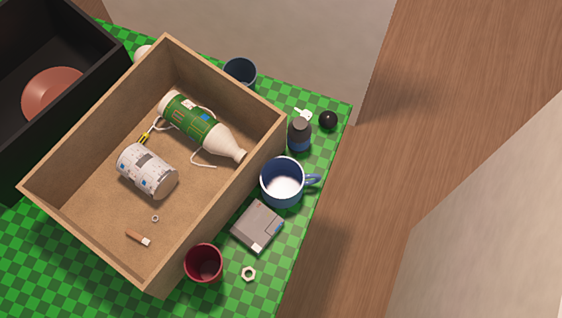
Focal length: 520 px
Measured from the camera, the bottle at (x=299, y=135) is one hundred five centimetres away.
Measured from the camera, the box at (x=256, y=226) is one hundred four centimetres away.
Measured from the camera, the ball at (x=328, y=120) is one hundred eleven centimetres away.
